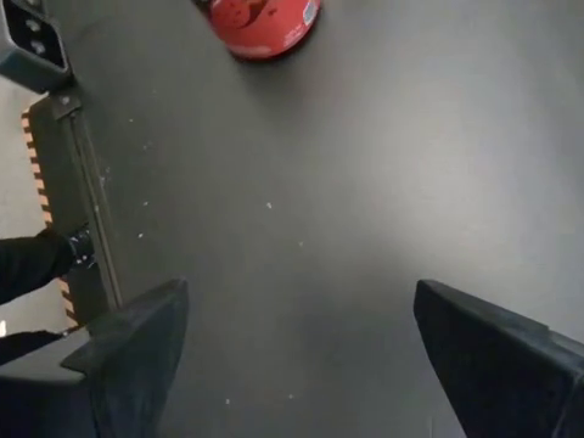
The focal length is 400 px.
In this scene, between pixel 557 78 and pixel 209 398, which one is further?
pixel 209 398

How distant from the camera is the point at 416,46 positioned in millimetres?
218

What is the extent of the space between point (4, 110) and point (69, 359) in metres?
1.75

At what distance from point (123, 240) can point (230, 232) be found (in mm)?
75

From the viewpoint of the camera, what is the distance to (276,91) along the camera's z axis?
23.5 centimetres

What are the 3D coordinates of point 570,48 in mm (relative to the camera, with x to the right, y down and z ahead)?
(134, -83, 200)

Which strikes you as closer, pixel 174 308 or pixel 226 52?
pixel 174 308

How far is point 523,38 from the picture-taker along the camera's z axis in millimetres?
206

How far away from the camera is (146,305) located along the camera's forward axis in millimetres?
83

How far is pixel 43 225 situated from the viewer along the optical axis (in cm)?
128.5

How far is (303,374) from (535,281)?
0.401 feet

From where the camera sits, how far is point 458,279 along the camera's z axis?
0.653 feet

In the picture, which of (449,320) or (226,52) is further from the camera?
(226,52)

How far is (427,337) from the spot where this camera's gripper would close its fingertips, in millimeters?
34

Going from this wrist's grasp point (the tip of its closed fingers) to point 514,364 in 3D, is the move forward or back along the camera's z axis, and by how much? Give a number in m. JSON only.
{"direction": "back", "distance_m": 0.037}

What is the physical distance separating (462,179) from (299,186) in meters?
0.08

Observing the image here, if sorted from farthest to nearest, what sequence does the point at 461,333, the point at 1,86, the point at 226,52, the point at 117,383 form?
the point at 1,86
the point at 226,52
the point at 461,333
the point at 117,383

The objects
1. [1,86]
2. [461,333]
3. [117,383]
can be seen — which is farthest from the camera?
[1,86]

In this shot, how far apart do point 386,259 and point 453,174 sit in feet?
0.18

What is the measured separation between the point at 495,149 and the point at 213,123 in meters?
0.16

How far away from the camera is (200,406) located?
22.3cm

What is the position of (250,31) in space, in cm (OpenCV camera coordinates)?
(-2.2, -9.8, 20.4)

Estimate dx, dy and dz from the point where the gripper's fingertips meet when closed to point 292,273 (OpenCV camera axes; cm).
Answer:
(-0.3, 1.0, 11.0)

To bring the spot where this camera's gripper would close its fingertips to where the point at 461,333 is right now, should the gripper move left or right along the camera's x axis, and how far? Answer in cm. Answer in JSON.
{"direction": "right", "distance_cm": 3.4}

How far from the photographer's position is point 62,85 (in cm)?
27.4

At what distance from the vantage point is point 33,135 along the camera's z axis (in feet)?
4.40

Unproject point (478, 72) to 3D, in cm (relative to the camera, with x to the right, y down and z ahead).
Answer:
(9.5, -7.5, 20.9)
